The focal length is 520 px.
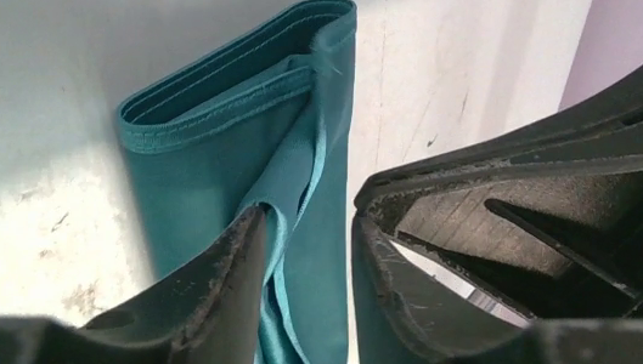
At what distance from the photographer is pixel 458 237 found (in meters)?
0.151

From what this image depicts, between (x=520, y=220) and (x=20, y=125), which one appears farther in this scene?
(x=520, y=220)

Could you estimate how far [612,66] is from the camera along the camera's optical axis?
61.3cm

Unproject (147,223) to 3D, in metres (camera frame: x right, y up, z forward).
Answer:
(-0.055, -0.013, 0.163)

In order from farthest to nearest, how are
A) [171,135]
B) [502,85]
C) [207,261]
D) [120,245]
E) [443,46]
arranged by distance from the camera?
1. [502,85]
2. [443,46]
3. [120,245]
4. [171,135]
5. [207,261]

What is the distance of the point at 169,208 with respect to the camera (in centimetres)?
15.6

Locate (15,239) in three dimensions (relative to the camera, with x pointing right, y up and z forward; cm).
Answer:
(-7.9, -1.5, 13.3)

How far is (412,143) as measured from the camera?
31.6 cm

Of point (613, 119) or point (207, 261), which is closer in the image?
point (207, 261)

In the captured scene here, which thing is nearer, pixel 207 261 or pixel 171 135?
pixel 207 261

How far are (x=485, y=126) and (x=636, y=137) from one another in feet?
0.962

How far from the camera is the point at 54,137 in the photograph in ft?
0.429

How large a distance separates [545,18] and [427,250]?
380 millimetres

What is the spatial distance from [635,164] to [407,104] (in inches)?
6.65

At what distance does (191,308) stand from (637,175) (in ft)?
0.402

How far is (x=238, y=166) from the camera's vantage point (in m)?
0.151

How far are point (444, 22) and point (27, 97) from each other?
0.753 ft

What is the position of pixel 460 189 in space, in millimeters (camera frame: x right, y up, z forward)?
(37, -2, 142)

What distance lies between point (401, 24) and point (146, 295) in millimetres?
201

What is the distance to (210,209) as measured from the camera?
15.6 cm

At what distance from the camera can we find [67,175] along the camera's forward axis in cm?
13.8

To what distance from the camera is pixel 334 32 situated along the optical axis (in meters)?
0.161

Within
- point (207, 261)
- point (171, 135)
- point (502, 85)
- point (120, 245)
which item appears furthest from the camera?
point (502, 85)
